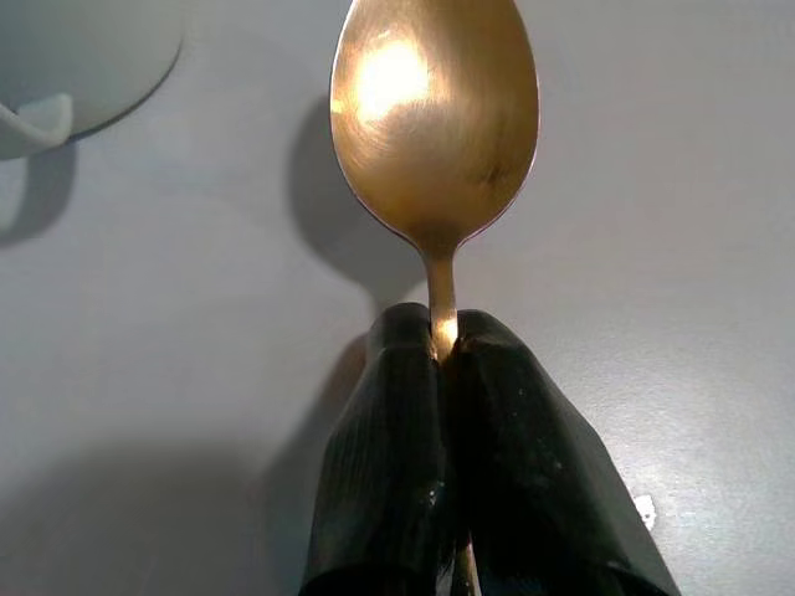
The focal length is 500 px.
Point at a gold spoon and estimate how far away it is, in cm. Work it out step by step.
Position in the image: (432, 124)
Edges: (347, 180), (524, 180)
Apparent span = 524 - 347 = 177 px
Actual span ≈ 3.7 cm
Distance = focal length * actual span / apparent span = 500 * 3.7 / 177 = 10.5 cm
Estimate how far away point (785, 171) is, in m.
0.13
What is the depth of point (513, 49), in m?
0.10
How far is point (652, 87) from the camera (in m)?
0.14
